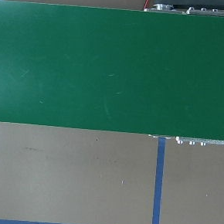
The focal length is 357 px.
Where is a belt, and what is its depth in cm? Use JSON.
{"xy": [57, 62], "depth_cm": 43.4}
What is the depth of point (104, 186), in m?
0.52
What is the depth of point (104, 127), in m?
0.43
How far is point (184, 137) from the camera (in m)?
0.43
